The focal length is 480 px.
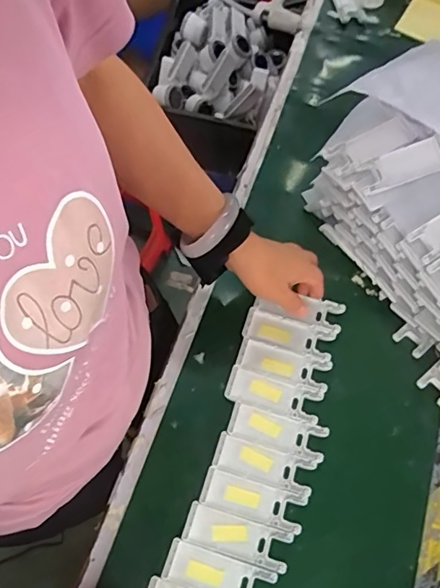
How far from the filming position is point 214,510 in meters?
0.457

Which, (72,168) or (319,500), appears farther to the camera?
(319,500)

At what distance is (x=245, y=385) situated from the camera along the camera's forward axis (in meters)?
0.532

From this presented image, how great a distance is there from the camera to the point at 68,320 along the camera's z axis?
0.240 meters

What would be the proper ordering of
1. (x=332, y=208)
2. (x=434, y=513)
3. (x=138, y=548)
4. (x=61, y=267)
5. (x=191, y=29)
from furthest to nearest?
(x=191, y=29) > (x=332, y=208) > (x=434, y=513) > (x=138, y=548) > (x=61, y=267)

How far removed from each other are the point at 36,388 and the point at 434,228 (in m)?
0.475

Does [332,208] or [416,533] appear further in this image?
[332,208]

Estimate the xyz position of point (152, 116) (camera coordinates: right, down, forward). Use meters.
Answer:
(-0.059, -0.149, 0.448)

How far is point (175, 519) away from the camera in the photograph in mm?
451

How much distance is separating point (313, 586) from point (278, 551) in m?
0.048

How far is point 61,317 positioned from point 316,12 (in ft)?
2.820

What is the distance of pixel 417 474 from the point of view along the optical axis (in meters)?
0.503

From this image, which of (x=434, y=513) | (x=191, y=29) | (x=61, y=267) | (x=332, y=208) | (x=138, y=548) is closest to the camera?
(x=61, y=267)

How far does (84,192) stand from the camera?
23.8cm

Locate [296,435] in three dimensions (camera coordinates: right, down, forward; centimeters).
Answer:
(8.4, 15.7, 51.1)

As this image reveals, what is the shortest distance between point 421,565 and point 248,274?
0.348m

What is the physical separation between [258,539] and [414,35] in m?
0.855

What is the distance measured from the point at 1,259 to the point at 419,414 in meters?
0.484

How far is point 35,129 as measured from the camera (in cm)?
21.7

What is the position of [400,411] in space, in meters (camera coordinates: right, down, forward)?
(0.208, 0.137, 0.537)

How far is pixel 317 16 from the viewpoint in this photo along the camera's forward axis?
89.8 centimetres

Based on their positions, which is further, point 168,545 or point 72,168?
point 168,545

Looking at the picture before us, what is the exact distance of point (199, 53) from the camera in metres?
1.353
